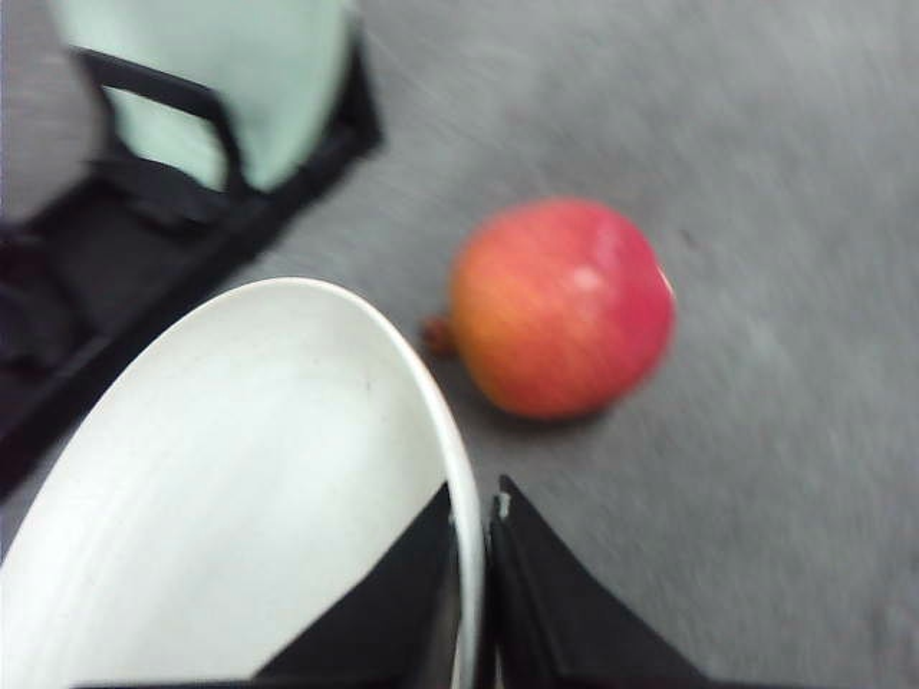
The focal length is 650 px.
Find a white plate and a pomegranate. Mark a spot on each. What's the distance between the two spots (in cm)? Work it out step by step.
White plate: at (177, 551), depth ≈ 18.1 cm
Pomegranate: at (560, 319), depth ≈ 20.0 cm
Offset across the image ≈ 12.6 cm
Depth offset = 20.0 − 18.1 = 1.9 cm
Distance = √(offset across the image² + depth offset²) = √(12.6² + 1.9²) = 12.7 cm
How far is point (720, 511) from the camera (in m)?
0.228
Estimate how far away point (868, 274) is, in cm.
28.0
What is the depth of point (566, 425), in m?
0.253
